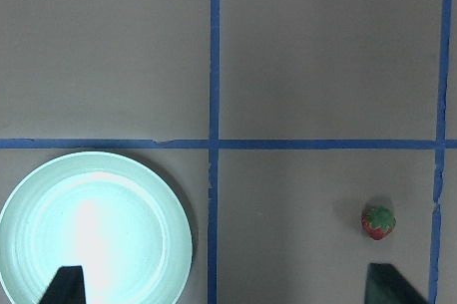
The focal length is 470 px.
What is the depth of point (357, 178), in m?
0.49
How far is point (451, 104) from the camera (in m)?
0.49
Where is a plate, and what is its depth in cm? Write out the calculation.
Position in the image: (95, 210)
Opposite edges: (4, 205), (183, 285)
Size in pixels = sqrt((183 - 4)**2 + (285 - 205)**2) = 196 px
Physical size ~ 19.9 cm
Distance from the camera = focal length * physical size / size in pixels = 470 * 19.9 / 196 = 47.7 cm
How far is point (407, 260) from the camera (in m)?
0.50
